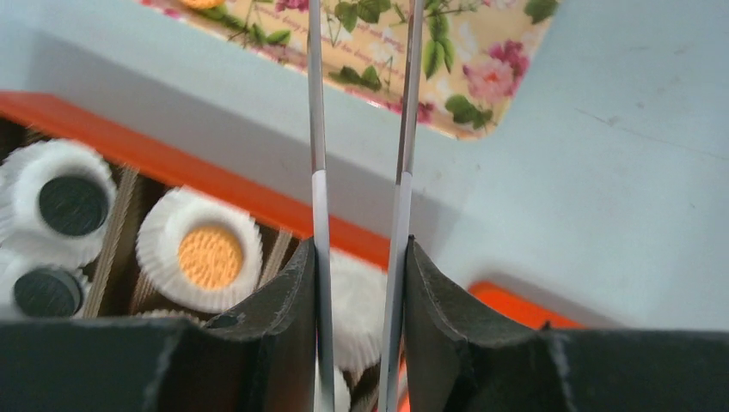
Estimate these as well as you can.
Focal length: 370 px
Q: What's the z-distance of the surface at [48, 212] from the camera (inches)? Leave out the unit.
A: 10.6
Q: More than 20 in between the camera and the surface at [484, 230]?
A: Nope
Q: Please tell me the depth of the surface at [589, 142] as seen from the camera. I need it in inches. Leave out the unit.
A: 10.4
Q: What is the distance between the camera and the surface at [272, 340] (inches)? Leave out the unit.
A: 2.5
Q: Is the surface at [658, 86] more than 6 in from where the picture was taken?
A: Yep
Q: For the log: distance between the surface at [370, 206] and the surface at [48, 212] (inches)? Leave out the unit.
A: 9.3
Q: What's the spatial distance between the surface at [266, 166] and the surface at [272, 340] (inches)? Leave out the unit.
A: 8.7
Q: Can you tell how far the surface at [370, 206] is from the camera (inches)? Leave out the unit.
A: 10.9
